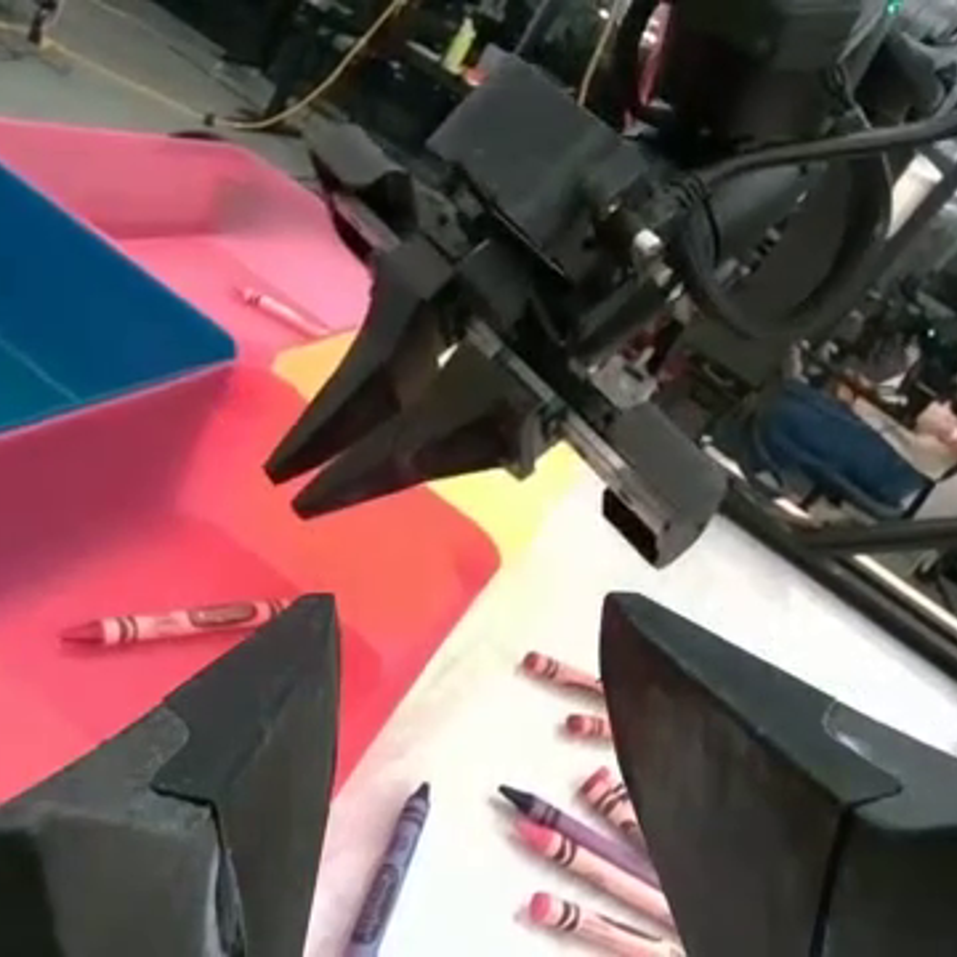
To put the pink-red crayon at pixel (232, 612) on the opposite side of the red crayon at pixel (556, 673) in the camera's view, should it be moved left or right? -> Right.
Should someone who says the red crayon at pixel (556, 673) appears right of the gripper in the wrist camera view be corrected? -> No.
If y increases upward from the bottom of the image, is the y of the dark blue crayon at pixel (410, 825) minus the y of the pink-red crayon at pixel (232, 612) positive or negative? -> Negative.
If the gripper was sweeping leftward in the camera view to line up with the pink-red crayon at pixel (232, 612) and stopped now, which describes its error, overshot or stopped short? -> Stopped short.
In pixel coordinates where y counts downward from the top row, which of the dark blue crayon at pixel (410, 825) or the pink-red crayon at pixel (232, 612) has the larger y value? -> The dark blue crayon.
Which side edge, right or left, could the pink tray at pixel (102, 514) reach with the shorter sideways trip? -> Left.
